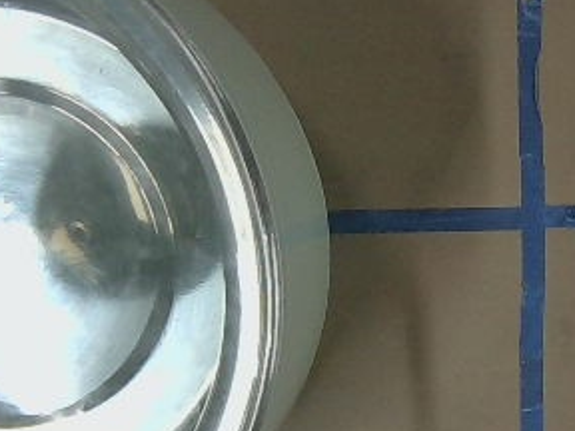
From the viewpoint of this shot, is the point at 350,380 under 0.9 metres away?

Yes.

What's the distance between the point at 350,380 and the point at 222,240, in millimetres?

147 millimetres.

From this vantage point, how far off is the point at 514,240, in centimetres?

38 centimetres.

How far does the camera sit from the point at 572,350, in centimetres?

38 centimetres.

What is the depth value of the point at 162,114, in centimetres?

34 centimetres.

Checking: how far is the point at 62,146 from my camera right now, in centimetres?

35 centimetres.

